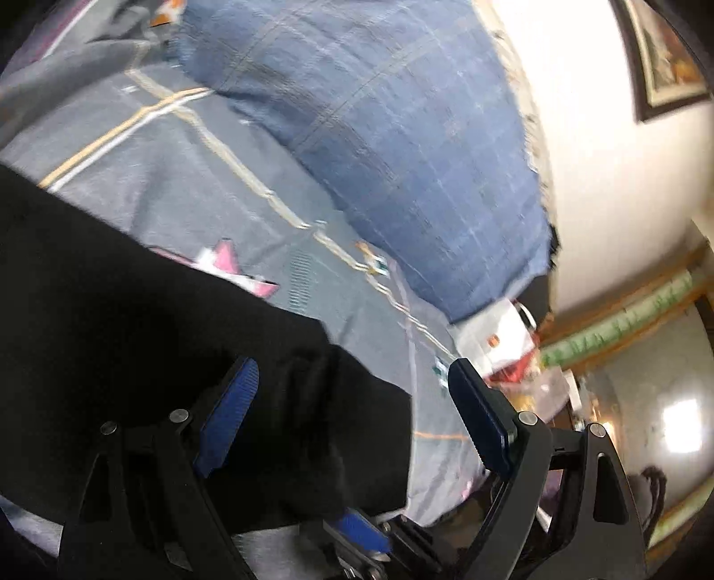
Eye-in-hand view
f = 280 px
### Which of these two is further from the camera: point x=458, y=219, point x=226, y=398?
Point x=458, y=219

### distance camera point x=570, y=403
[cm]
113.3 cm

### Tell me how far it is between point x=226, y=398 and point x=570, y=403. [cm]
177.5 cm

